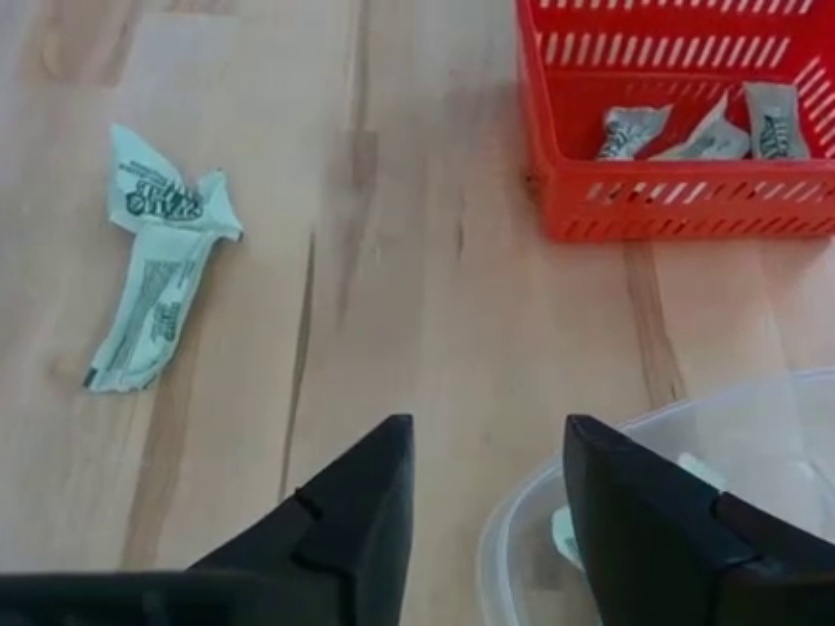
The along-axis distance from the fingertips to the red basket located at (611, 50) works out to 199 millimetres.
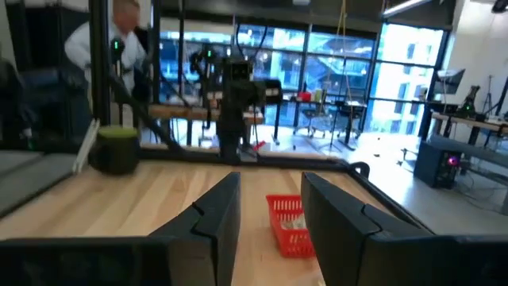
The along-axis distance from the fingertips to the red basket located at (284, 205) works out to 305 millimetres.
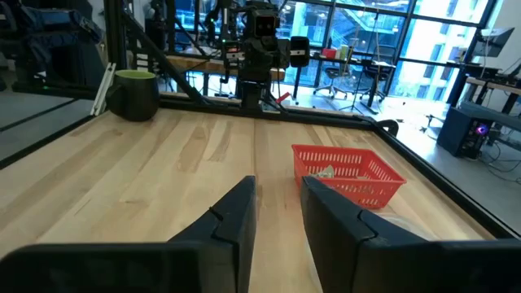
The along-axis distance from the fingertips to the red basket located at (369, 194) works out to 241 millimetres.
